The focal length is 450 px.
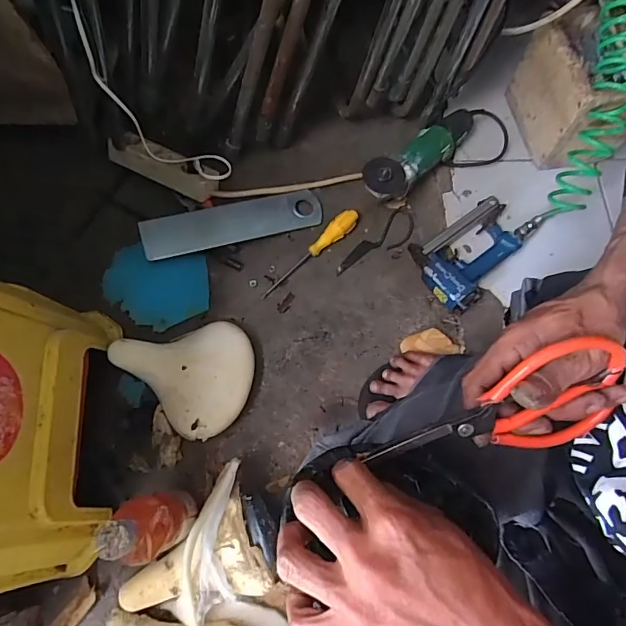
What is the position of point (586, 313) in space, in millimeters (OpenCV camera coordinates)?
(198, 0, 327)

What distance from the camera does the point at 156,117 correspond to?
78.7 cm

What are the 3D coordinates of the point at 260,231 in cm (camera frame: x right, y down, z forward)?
(-9.1, -14.1, 78.0)

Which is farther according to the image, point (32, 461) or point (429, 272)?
point (429, 272)

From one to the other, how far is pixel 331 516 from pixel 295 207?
2.063ft

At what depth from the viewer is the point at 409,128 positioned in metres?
0.88

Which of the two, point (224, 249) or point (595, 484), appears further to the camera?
point (224, 249)

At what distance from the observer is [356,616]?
239mm

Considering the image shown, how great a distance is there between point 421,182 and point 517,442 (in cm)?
61.7

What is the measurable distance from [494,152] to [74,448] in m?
0.84

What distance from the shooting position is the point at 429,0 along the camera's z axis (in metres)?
0.67

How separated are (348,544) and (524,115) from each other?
883 mm

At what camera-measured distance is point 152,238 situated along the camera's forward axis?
73.3 cm

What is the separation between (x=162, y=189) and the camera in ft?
2.56

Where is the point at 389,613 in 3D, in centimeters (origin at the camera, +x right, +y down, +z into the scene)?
(4.0, 15.7, 23.5)

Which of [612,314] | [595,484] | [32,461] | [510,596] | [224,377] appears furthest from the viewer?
[224,377]

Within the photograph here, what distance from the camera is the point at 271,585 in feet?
1.82

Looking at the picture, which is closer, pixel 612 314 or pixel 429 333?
pixel 612 314

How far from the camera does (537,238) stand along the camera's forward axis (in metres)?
0.80

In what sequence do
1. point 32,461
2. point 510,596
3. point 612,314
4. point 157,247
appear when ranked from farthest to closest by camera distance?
1. point 157,247
2. point 32,461
3. point 612,314
4. point 510,596

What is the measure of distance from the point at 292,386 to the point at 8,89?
0.65 metres

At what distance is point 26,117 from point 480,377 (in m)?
0.85

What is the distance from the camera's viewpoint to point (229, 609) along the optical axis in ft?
1.95
